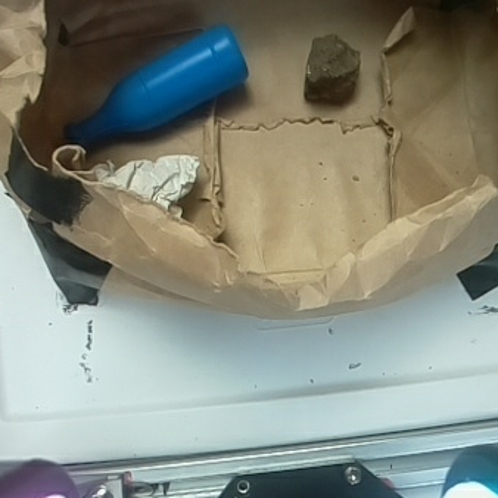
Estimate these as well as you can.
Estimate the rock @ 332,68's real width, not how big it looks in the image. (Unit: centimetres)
Roughly 3.1 cm.
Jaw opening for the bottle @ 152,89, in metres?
Something like 0.033 m.
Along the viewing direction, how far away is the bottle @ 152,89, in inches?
Looks like 10.4 in.
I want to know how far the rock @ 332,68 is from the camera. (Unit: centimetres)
It's 27.4 cm away.
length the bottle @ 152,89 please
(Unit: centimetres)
11.0 cm, roughly.
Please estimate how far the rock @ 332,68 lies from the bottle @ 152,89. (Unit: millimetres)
I'd say 103 mm.
